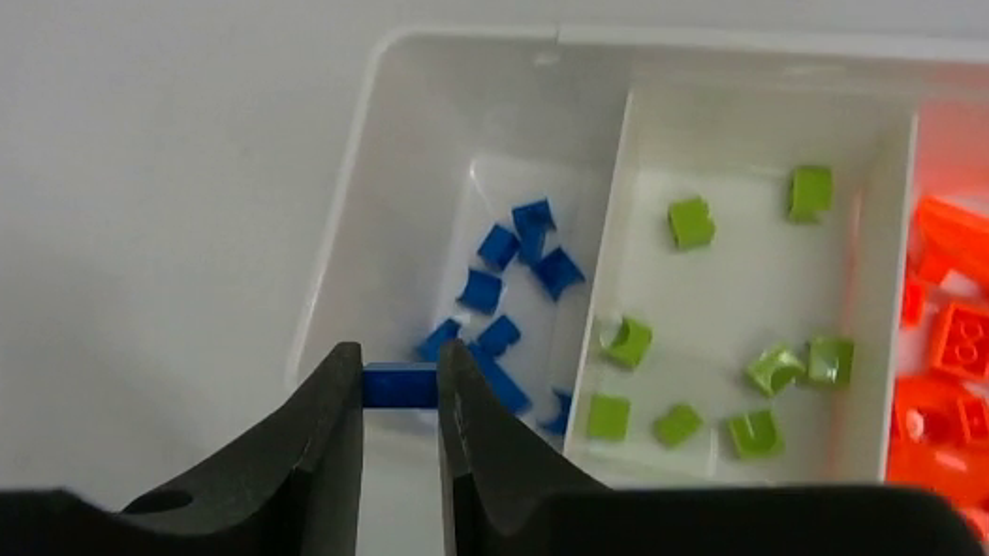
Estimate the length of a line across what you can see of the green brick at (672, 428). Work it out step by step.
Actual span ≈ 1.8 cm
Edge pixels: (658, 440), (695, 411)
Span in pixels = √((695 - 658)² + (440 - 411)²) = 47 px
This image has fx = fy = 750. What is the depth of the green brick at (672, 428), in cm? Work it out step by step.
Depth = focal length · actual span / span in pixels = 750 · 1.8 / 47 = 28.7 cm
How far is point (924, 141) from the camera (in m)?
0.241
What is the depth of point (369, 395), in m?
0.144
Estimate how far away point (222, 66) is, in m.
0.401
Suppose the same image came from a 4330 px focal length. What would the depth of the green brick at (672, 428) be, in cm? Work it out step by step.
Depth = focal length · actual span / span in pixels = 4330 · 1.8 / 47 = 165.8 cm
